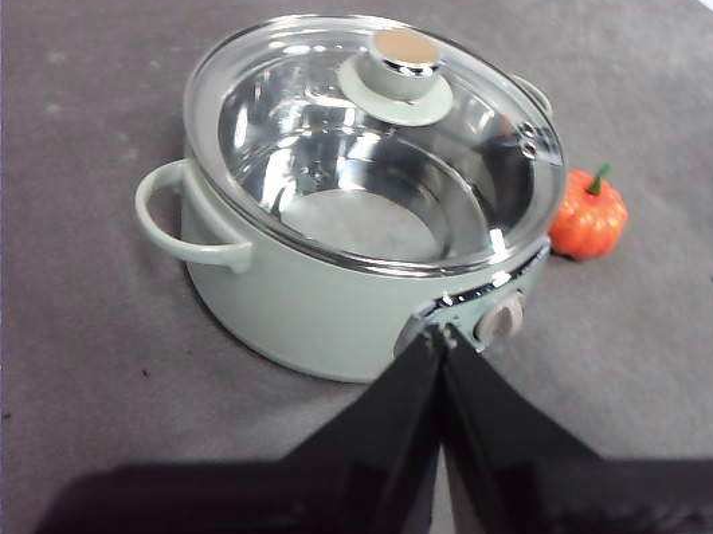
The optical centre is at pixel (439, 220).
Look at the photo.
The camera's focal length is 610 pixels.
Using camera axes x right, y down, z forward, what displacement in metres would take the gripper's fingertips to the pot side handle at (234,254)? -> (-0.107, -0.009, 0.185)
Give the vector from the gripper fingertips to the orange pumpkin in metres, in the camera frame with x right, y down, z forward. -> (0.125, -0.025, 0.379)
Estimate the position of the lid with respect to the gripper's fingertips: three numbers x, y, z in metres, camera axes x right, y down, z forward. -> (-0.061, -0.093, 0.358)
